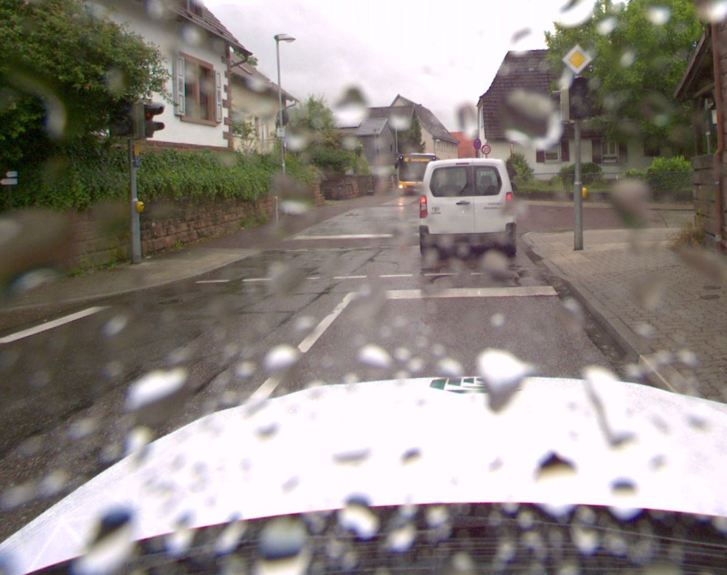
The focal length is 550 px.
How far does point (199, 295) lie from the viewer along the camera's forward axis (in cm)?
1455

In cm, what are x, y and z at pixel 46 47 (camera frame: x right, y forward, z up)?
(-461, 859, 353)

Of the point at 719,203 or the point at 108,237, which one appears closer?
the point at 719,203

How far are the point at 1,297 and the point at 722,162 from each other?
10.00 m

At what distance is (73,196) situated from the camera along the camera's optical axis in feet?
32.6

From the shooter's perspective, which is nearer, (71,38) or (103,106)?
(71,38)

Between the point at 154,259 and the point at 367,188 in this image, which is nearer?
the point at 154,259

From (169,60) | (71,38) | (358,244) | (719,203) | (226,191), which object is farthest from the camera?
(226,191)

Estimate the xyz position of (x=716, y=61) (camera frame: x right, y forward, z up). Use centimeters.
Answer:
(468, 619, 288)

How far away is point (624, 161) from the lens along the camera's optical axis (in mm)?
30897

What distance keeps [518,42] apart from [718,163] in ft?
14.4

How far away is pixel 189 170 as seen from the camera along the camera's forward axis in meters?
14.0

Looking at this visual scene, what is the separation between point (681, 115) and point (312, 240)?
69.3ft

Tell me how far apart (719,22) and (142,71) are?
8963mm

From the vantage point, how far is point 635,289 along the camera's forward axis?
6.01 metres

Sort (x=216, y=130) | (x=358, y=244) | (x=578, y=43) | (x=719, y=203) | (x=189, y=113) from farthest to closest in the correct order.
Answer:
1. (x=216, y=130)
2. (x=189, y=113)
3. (x=358, y=244)
4. (x=578, y=43)
5. (x=719, y=203)

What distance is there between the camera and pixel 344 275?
8.79m

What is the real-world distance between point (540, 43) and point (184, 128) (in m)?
12.2

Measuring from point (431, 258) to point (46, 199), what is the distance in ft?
20.5

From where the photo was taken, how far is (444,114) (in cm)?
938

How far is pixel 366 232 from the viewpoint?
14.9 meters

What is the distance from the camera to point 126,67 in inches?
360

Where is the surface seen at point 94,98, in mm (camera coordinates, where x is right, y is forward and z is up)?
(-4432, 9786, 3178)
